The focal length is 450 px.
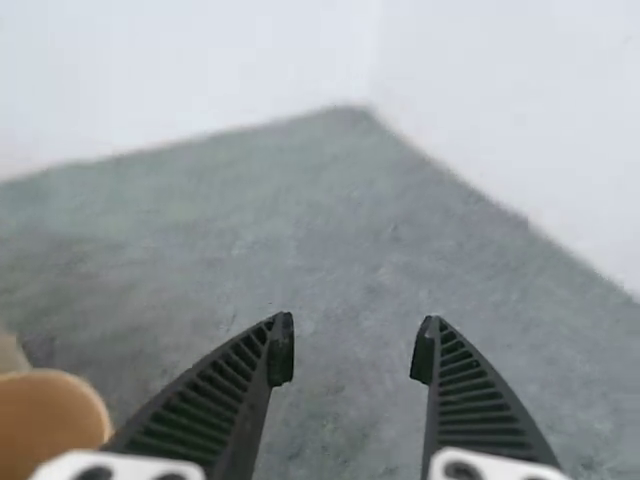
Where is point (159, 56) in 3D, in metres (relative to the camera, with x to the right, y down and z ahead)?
(-0.181, -0.196, 0.481)

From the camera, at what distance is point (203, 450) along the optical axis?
8.0 cm

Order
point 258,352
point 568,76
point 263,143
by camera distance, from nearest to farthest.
1. point 258,352
2. point 568,76
3. point 263,143

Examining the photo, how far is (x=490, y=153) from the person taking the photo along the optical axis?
532 mm

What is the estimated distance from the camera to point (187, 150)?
0.539 metres

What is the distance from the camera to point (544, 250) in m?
0.481

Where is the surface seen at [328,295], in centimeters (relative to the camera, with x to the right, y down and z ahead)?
(-0.1, 4.8, 39.2)

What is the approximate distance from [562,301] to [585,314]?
0.071 ft

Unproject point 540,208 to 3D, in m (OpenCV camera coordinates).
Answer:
(0.234, -0.036, 0.503)

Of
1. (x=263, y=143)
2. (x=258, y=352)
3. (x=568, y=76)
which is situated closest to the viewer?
(x=258, y=352)

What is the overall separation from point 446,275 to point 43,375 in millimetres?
337

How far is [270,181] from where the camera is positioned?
512mm

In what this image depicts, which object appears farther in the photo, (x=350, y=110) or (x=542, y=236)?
(x=350, y=110)

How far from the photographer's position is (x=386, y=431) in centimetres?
30.6

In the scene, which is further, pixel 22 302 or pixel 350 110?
pixel 350 110

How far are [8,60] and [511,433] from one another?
0.493 meters

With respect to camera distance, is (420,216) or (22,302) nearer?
(22,302)

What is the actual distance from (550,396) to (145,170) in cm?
44.6

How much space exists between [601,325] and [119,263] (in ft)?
1.408

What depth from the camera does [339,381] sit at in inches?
12.98

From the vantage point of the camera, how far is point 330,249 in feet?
1.436

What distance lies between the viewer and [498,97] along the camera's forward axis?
50.2 centimetres

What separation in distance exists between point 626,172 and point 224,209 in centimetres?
38.8
